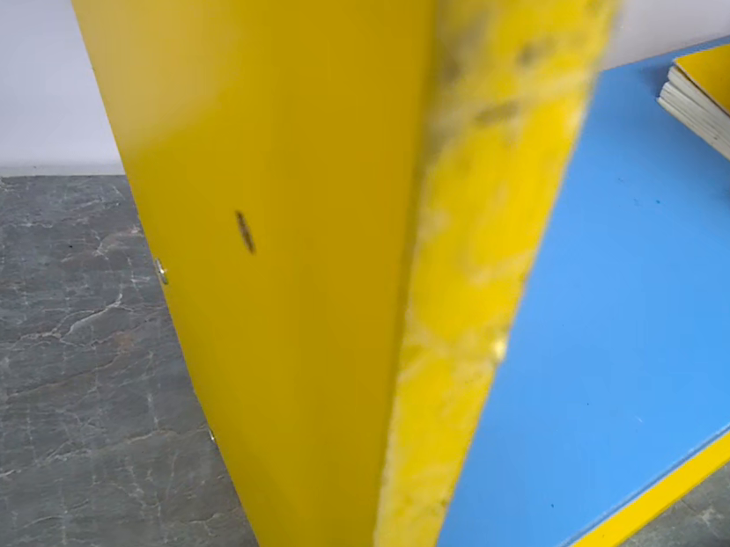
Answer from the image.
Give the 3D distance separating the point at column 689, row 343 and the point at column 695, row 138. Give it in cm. approx. 15.1 cm
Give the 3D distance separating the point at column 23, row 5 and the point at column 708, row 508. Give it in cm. approx. 54.8 cm
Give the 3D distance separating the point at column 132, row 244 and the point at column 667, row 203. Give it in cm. approx. 36.3 cm
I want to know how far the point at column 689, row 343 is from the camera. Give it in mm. approx. 222 mm
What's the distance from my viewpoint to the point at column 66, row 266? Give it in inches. approx. 17.3 in
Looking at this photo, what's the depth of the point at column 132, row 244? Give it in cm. approx. 45.7 cm
